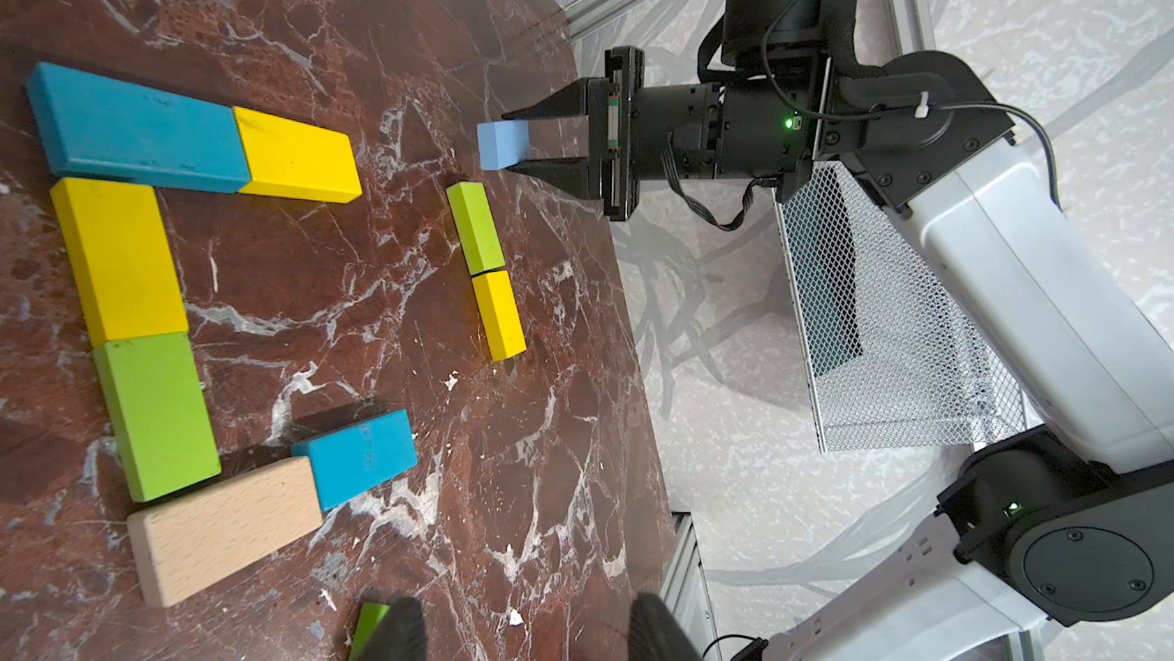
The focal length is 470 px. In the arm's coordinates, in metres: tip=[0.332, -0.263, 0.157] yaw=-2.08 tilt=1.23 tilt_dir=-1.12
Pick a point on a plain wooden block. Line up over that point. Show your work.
Plain wooden block: at (197, 536)
Going straight down, the gripper lands at: (181, 599)
Offset right in the image ≈ -0.007 m (as if seen from straight overhead; perspective puts the point's pixel right of the landing spot)
Offset up in the image ≈ 0.018 m
Image right, in the arm's axes = (cos(yaw), sin(yaw)) = (cos(-2.08), sin(-2.08)) = (-0.487, -0.873)
Image up, in the arm's axes = (-sin(yaw), cos(yaw)) = (0.873, -0.487)
Move = offset right * image right + offset up * image up = -0.007 * (-0.487, -0.873) + 0.018 * (0.873, -0.487) = (0.019, -0.003) m
New position = tip + move = (0.332, -0.263) + (0.019, -0.003) = (0.351, -0.266) m
Distance to move = sqrt(0.019^2 + (-0.003)^2) = 0.019 m
Already lined up (within 0.02 m)? 0.019 < 0.02, so yes
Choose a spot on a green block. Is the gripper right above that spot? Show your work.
Green block: at (147, 367)
Going straight down, the gripper lands at: (181, 599)
Offset right in the image ≈ -0.035 m
Offset up in the image ≈ 0.067 m
Image right, in the arm's axes = (cos(yaw), sin(yaw)) = (cos(-2.08), sin(-2.08)) = (-0.487, -0.873)
Image up, in the arm's axes = (-sin(yaw), cos(yaw)) = (0.873, -0.487)
Move = offset right * image right + offset up * image up = -0.035 * (-0.487, -0.873) + 0.067 * (0.873, -0.487) = (0.076, -0.002) m
New position = tip + move = (0.332, -0.263) + (0.076, -0.002) = (0.408, -0.265) m
Distance to move = sqrt(0.076^2 + (-0.002)^2) = 0.076 m
Lined up (within 0.02 m)? 0.076 >= 0.02, so no
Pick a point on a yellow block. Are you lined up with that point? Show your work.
Yellow block: at (300, 158)
Going straight down, the gripper lands at: (181, 599)
Offset right in the image ≈ -0.005 m (as if seen from straight overhead; perspective puts the point's pixel right of the landing spot)
Offset up in the image ≈ 0.175 m
Image right, in the arm's axes = (cos(yaw), sin(yaw)) = (cos(-2.08), sin(-2.08)) = (-0.487, -0.873)
Image up, in the arm's axes = (-sin(yaw), cos(yaw)) = (0.873, -0.487)
Move = offset right * image right + offset up * image up = -0.005 * (-0.487, -0.873) + 0.175 * (0.873, -0.487) = (0.155, -0.081) m
New position = tip + move = (0.332, -0.263) + (0.155, -0.081) = (0.487, -0.344) m
Distance to move = sqrt(0.155^2 + (-0.081)^2) = 0.175 m
Lined up (within 0.02 m)? 0.175 >= 0.02, so no
